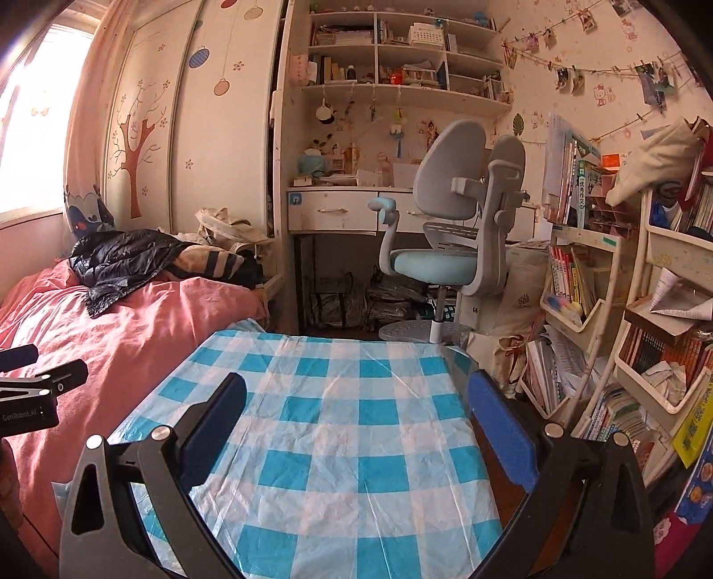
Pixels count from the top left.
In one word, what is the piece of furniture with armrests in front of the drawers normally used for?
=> Sitting
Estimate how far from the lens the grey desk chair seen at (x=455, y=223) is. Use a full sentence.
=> The camera sees the grey desk chair seen at (x=455, y=223) at a depth of 72.4 cm.
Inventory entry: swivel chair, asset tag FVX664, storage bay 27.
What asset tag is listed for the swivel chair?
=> The asset tag listed is FVX664.
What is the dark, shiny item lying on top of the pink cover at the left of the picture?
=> It looks like a black puffy jacket.
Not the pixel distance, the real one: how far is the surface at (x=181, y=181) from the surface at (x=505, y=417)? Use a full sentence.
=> Measured point to point, the surface at (x=181, y=181) and the surface at (x=505, y=417) are 148.0 cm apart.
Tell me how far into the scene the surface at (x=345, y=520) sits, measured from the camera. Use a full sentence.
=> In camera coordinates, the surface at (x=345, y=520) has a depth of 19.4 cm.
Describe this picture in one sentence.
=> A cluttered bedroom seen through a wide-angle camera, with black gripper jaws at the bottom, a checkered cover in the middle, a bed on the left, and a desk and shelves full of books behind and to the right.
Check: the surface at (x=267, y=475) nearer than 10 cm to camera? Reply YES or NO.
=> NO
